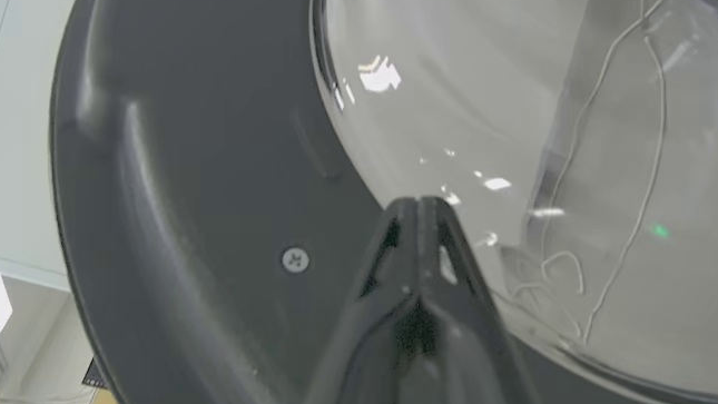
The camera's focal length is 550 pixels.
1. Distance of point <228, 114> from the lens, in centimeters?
It's roughly 16.3 centimeters from the lens.
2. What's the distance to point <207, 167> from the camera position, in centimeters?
I'd say 15.4 centimeters.
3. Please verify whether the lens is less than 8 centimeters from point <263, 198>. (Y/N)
N.
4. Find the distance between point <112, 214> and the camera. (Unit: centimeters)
The depth is 15.1 centimeters.
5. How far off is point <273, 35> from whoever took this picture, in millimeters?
Roughly 178 millimeters.
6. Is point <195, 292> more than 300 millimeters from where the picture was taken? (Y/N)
N.
